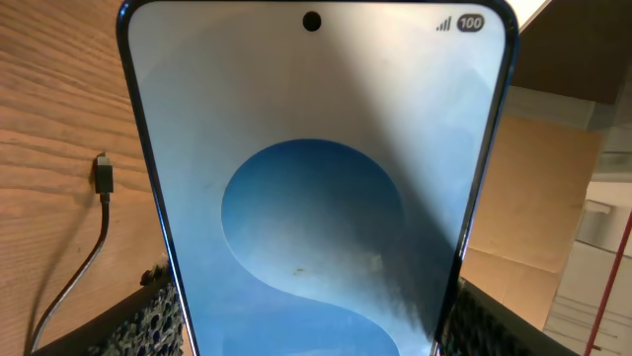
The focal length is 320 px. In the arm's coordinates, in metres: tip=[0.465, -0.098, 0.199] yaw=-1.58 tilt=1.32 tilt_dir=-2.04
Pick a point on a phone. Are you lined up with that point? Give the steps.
Phone: at (317, 105)
Going straight down, the gripper lands at: (315, 291)
Offset right in the image ≈ 0.021 m
Offset up in the image ≈ 0.052 m
Image right, in the arm's axes = (cos(yaw), sin(yaw)) = (cos(-1.58), sin(-1.58)) = (-0.009, -1.000)
Image up, in the arm's axes = (-sin(yaw), cos(yaw)) = (1.000, -0.009)
Move = offset right × image right + offset up × image up = 0.021 × (-0.009, -1.000) + 0.052 × (1.000, -0.009) = (0.052, -0.021) m
Target = tip + move = (0.465, -0.098) + (0.052, -0.021) = (0.517, -0.119) m
Length of the move = √(0.052² + (-0.021)²) = 0.056 m
Lined up (within 0.02 m)? 0.056 ≥ 0.02, so no
